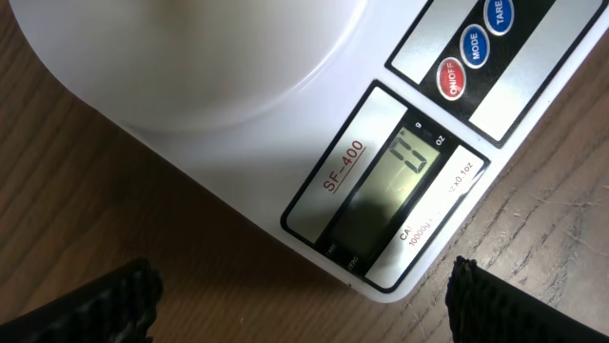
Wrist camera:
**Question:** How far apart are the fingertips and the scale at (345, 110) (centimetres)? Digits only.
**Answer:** 6.3

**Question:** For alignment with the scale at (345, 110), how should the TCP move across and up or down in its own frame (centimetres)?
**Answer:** right 1.6, up 4.1

